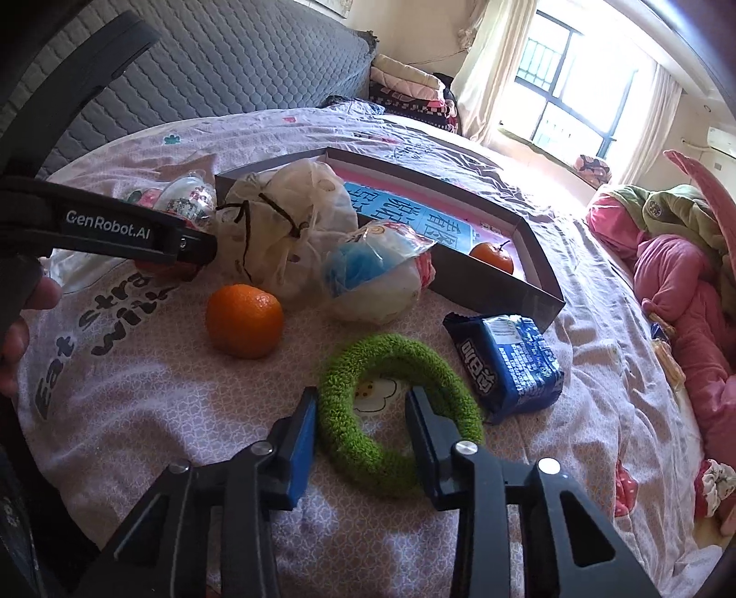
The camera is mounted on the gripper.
Find the depth of the spot at pixel 330,413. Tell me briefly.
=> The camera is 10.2 centimetres from the spot at pixel 330,413.
From the camera, how far is the spot at pixel 164,207? Tell me briefly.
=> Depth: 12.8 centimetres.
which of the spot at pixel 405,438 and the spot at pixel 170,261 does the camera see from farther away
Tell me briefly.
=> The spot at pixel 405,438 is farther.
How far away from the viewer does the spot at pixel 442,407 sit? Tell me briefly.
=> That's 12.3 centimetres.
Depth difference? the spot at pixel 423,87 vs. the spot at pixel 552,359. Tell me briefly.
=> I'd say 122.1 centimetres.
